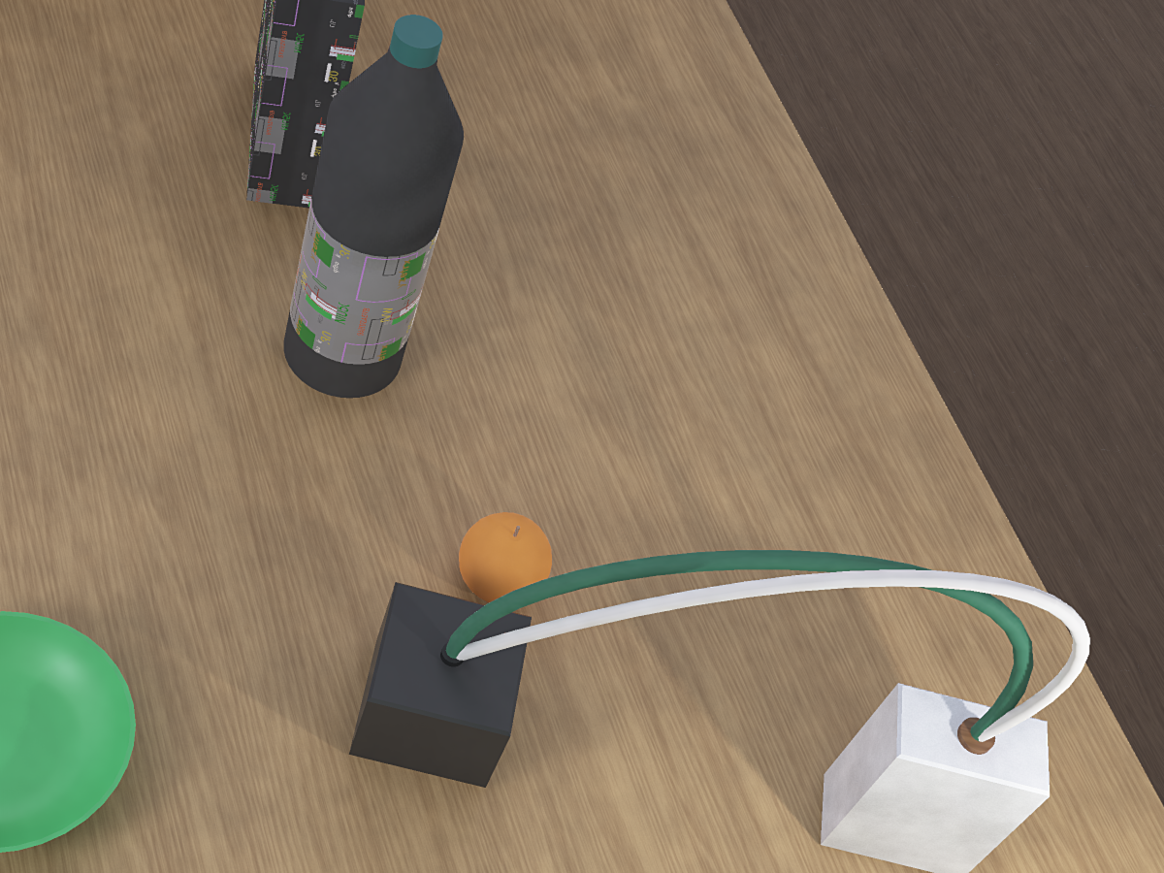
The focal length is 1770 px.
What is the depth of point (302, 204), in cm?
138.5
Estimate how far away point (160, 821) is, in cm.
106.6
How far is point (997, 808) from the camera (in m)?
1.100
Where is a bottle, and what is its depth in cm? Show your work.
Position in the image: (373, 217)
Edges: (312, 193), (442, 218)
Span in the image = sqrt((442 - 312)^2 + (218 - 193)^2) = 132 px
Actual span: about 8.6 cm
Depth = focal length * actual span / span in the image = 1770 * 8.6 / 132 = 115.3 cm
